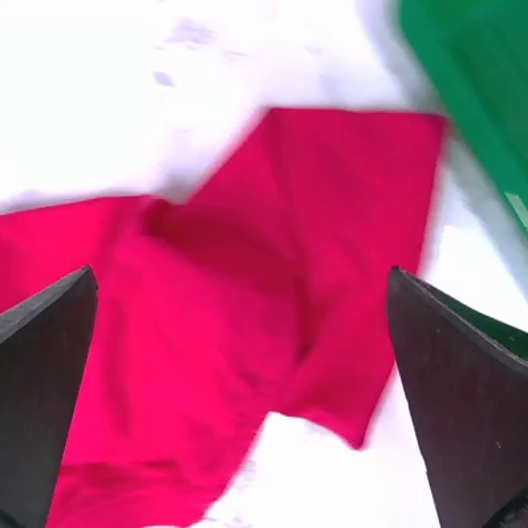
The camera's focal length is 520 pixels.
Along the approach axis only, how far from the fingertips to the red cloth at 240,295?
2.3 inches

